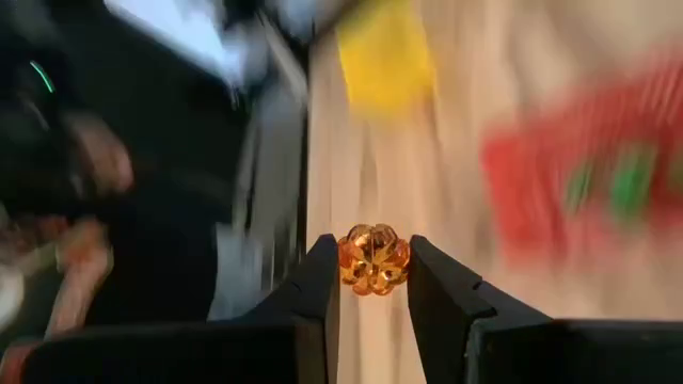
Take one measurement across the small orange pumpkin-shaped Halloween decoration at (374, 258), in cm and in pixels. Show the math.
Actual size ~ 2.0 cm
Opposite edges: (374, 225), (374, 293)
Apparent size = 293 - 225 = 68 px
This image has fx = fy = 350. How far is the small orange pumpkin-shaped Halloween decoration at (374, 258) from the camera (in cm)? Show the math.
Distance = focal length * actual size / apparent size = 350 * 2.0 / 68 = 10.3 cm
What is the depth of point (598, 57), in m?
0.305
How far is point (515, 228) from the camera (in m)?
0.297
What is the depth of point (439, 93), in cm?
41.9
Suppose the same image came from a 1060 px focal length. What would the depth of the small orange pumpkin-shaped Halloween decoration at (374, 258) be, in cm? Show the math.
Distance = focal length * actual size / apparent size = 1060 * 2.0 / 68 = 31.2 cm
